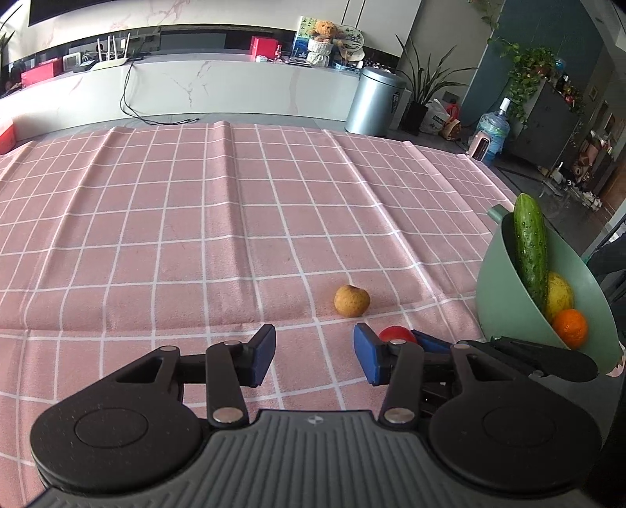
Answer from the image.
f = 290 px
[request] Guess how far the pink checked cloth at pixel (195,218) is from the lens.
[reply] 25.3 centimetres
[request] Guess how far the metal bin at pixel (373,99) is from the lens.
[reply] 135.5 centimetres
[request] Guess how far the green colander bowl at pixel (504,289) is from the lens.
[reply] 19.2 centimetres
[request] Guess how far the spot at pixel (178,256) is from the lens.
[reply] 22.1 centimetres
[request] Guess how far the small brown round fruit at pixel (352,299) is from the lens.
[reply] 20.9 centimetres
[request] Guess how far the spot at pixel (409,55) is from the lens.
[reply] 158.5 centimetres
